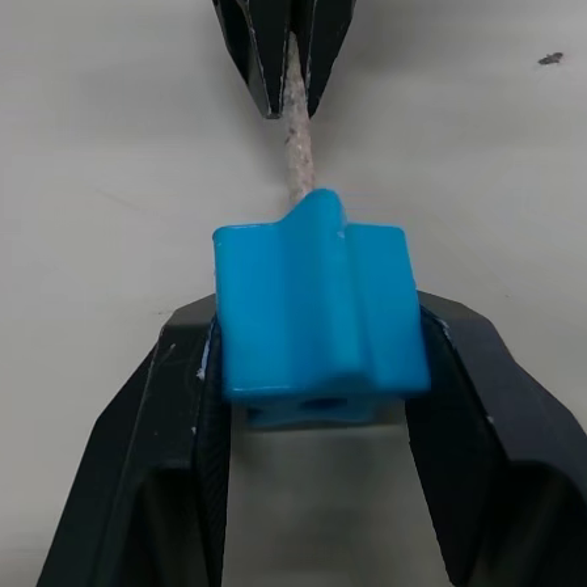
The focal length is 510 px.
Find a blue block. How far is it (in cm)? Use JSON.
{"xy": [320, 311], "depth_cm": 7.2}
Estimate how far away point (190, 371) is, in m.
0.067
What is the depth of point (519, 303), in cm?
9.5
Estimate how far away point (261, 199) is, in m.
0.107
